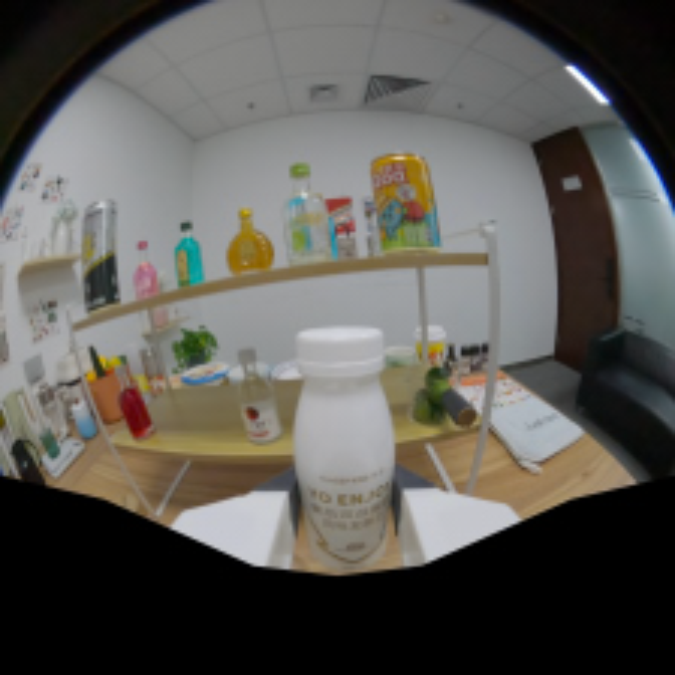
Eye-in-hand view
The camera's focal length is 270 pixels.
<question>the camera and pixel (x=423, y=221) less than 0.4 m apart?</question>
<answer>yes</answer>
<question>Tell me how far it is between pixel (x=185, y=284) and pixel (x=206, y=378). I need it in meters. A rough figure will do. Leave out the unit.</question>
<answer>0.38</answer>
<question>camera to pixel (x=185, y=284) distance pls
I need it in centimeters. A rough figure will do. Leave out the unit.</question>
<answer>31</answer>
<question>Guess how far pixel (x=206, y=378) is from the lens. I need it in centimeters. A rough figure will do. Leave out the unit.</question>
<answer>62</answer>
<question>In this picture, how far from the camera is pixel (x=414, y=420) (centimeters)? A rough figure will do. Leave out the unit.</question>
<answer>27</answer>
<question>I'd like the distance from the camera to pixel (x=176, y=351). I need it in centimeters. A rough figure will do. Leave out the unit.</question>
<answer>131</answer>
